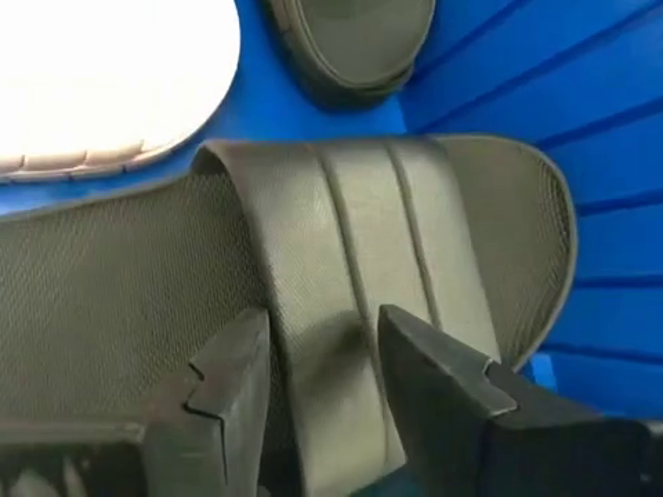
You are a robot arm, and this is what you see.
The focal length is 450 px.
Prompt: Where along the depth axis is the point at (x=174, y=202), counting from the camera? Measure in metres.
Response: ~0.15 m

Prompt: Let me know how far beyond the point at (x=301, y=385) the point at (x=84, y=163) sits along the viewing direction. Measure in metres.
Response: ~0.07 m

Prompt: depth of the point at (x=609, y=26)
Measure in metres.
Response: ~0.18 m

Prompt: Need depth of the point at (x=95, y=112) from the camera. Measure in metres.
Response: ~0.18 m

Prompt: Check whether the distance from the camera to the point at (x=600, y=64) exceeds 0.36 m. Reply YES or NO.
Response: NO

